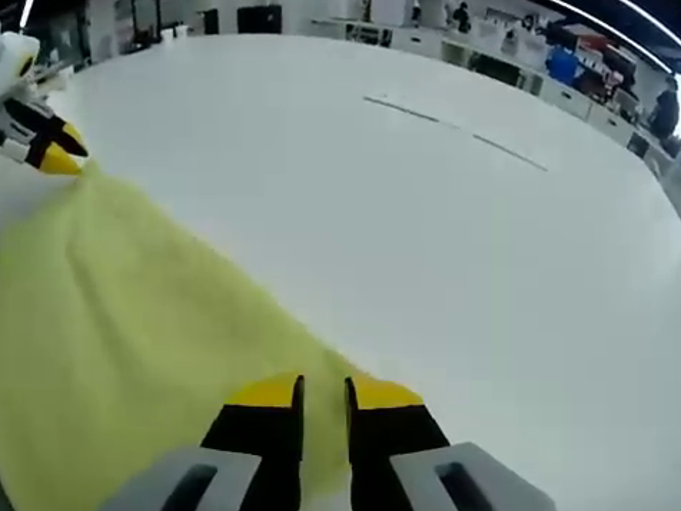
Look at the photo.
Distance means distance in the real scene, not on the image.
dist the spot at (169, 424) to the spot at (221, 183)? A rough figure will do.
19 cm.
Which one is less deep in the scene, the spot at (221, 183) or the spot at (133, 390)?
The spot at (133, 390).
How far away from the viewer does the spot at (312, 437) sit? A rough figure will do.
12 cm.
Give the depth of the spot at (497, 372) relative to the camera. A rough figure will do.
14 cm.
